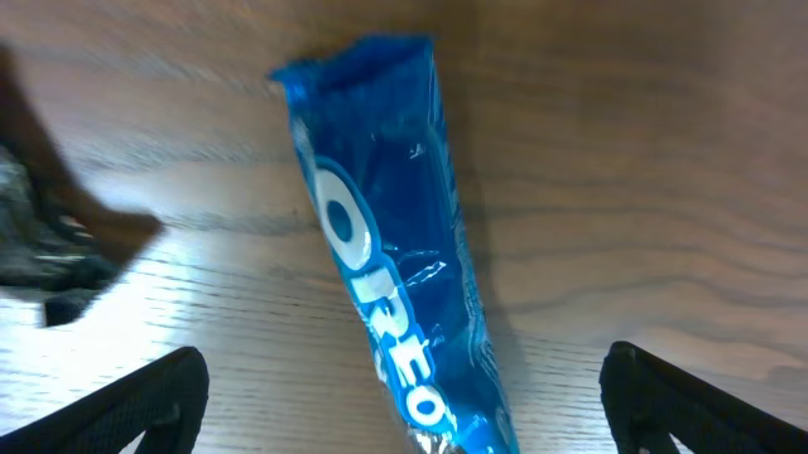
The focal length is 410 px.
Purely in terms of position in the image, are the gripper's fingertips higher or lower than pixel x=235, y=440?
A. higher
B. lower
A
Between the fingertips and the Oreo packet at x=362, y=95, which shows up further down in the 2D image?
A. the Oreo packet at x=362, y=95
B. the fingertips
B
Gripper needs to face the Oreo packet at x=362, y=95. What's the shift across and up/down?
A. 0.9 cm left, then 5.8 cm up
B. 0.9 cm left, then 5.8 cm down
A
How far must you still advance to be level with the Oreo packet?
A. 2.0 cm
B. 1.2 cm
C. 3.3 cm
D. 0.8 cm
C
